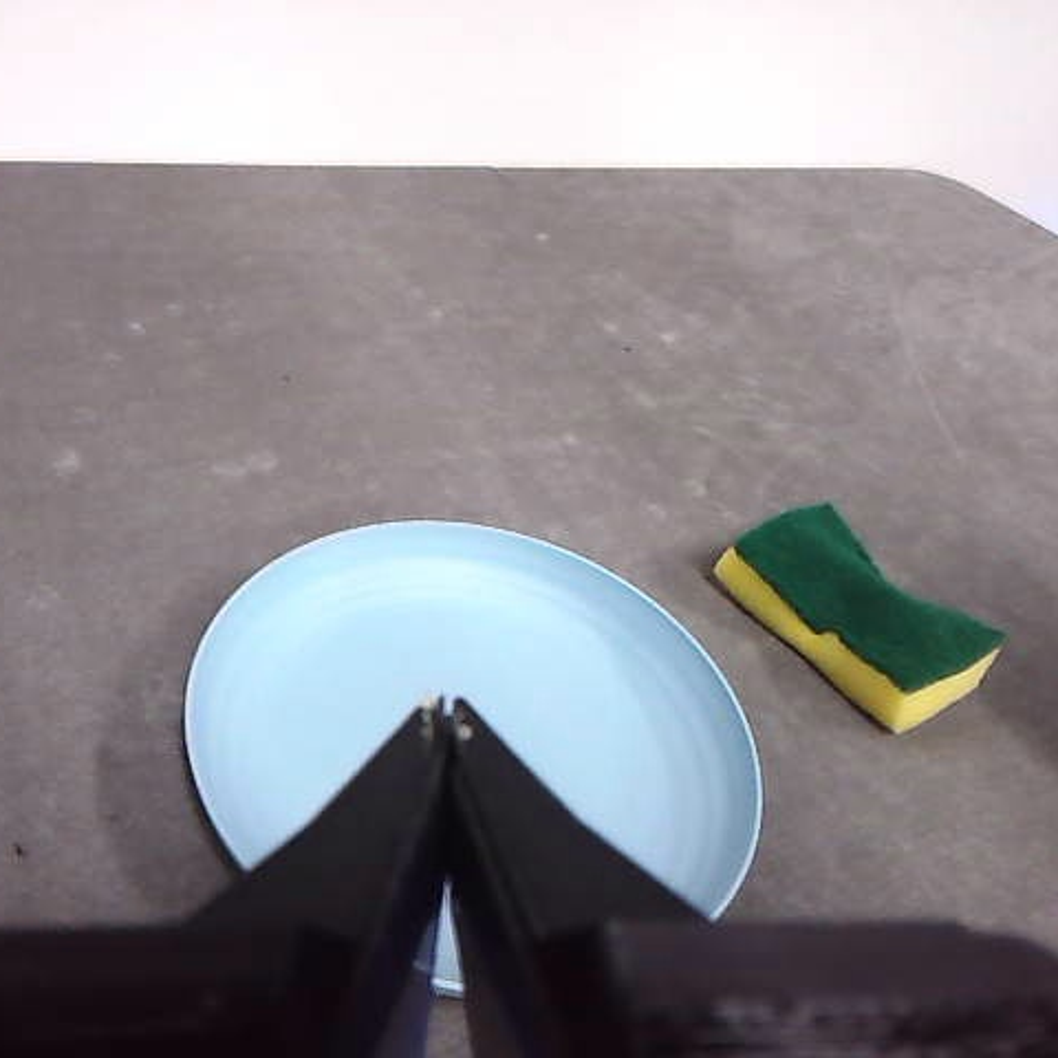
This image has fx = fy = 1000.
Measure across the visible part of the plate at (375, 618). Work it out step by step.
True size ~ 20.5 cm
Edges: (190, 677), (751, 736)
Size in the image = sqrt((751 - 190)**2 + (736 - 677)**2) = 564 px
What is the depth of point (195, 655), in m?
0.380
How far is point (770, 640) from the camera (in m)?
0.450
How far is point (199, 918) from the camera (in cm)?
8.2
